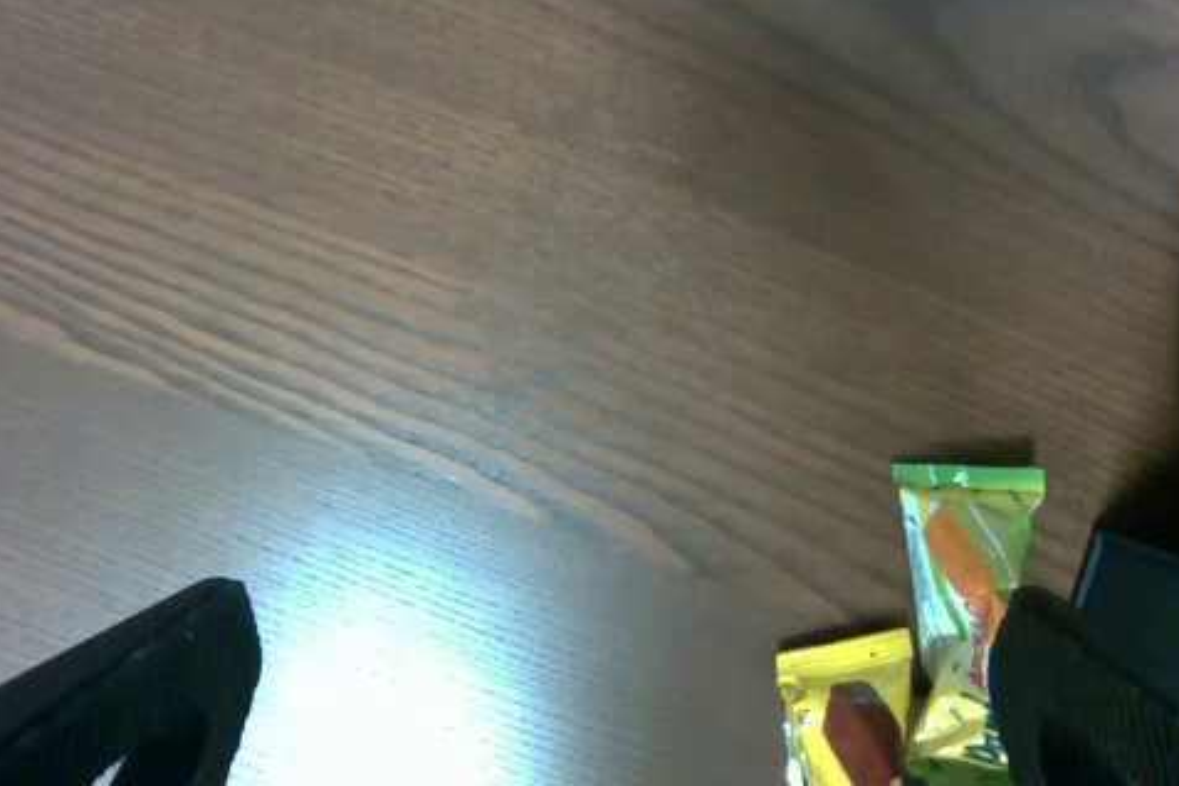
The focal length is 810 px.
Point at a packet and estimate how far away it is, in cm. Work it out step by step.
Pixel: (841, 678)
Endpoints: (784, 706), (908, 706)
Size in pixels = 908 − 784 = 124 px
True size ≈ 4.7 cm
Distance = focal length × true size ÷ size in pixels = 810 × 4.7 ÷ 124 = 30.7 cm
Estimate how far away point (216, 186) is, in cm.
31.7
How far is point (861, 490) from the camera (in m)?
0.33
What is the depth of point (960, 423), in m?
0.33
